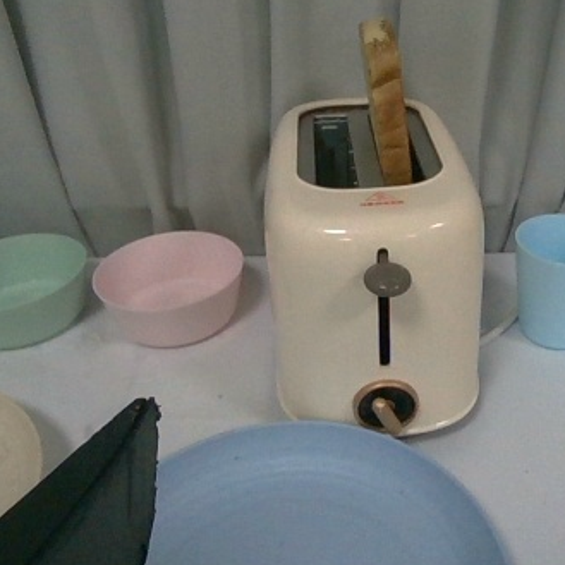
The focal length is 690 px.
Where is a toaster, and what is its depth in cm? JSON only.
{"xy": [375, 265], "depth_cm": 36.0}
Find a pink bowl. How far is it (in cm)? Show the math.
Position in the image: (169, 287)
Edges: (93, 289), (237, 289)
Size in pixels = 237 - 93 = 144 px
Real size ~ 11.1 cm
Distance from the camera = focal length * real size / size in pixels = 690 * 11.1 / 144 = 53.2 cm
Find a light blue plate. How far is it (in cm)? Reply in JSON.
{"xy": [306, 536], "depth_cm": 37.3}
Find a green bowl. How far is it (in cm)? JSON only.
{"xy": [16, 273], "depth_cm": 58.7}
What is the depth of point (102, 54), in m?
0.512
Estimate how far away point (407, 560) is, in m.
0.357
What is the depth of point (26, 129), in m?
0.554
